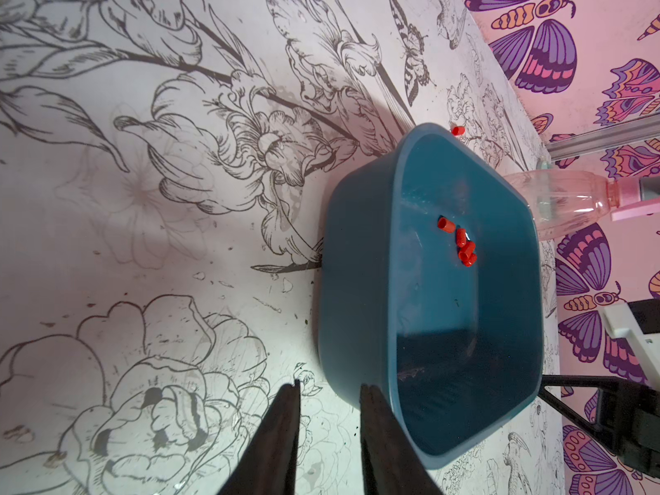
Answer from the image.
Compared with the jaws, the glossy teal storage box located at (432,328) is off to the right.
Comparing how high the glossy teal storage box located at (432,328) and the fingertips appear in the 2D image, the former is higher.
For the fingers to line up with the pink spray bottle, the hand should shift 26 cm to the right.
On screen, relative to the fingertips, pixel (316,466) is lower.
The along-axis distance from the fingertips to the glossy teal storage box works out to 13 cm.
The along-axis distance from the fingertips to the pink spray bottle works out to 23 cm.
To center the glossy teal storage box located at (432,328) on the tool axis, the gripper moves 9 cm to the right and 9 cm down.
